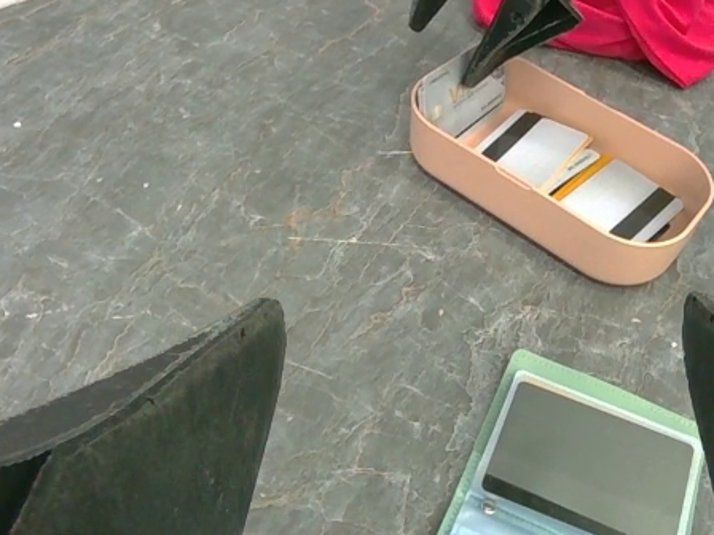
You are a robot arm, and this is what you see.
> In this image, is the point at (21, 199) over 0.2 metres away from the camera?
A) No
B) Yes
B) Yes
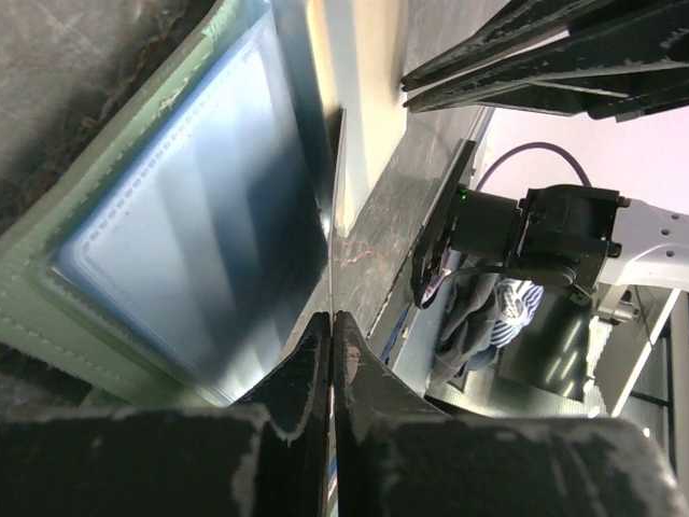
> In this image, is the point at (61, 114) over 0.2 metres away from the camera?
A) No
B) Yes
A) No
